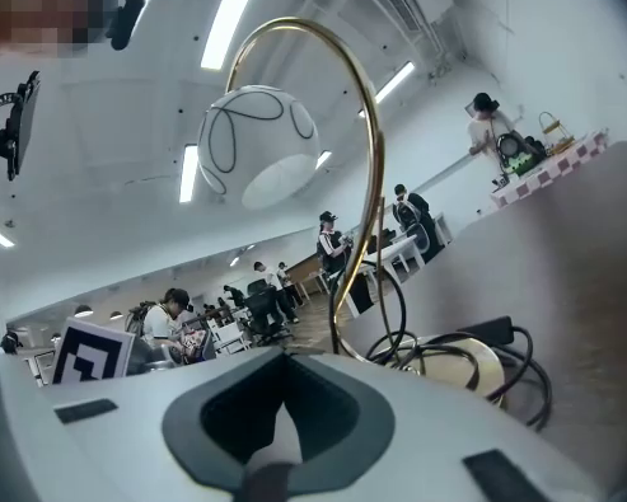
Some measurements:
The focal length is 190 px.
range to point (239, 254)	18.6ft.
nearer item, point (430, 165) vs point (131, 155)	Point (131, 155).
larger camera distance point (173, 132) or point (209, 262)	Point (209, 262).
